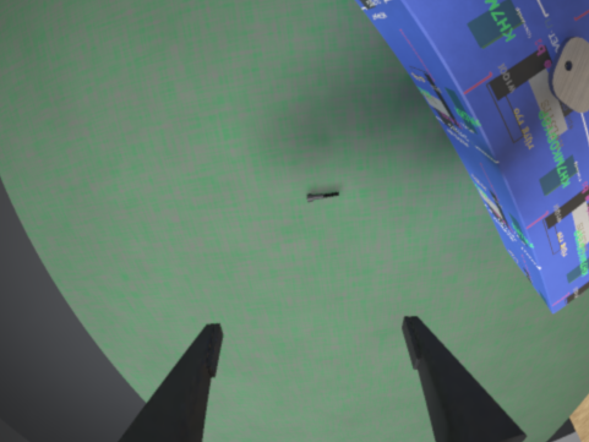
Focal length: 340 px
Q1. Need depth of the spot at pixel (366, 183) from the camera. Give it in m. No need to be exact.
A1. Looks like 0.18 m.

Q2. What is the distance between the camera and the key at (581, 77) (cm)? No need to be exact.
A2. 8 cm, roughly.

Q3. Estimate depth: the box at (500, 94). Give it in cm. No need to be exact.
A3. It's 9 cm away.

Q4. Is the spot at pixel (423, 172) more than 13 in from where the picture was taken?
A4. no

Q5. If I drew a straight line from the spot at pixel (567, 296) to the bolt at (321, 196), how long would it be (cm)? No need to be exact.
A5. It's about 15 cm.

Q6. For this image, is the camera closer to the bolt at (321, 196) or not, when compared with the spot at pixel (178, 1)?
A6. no

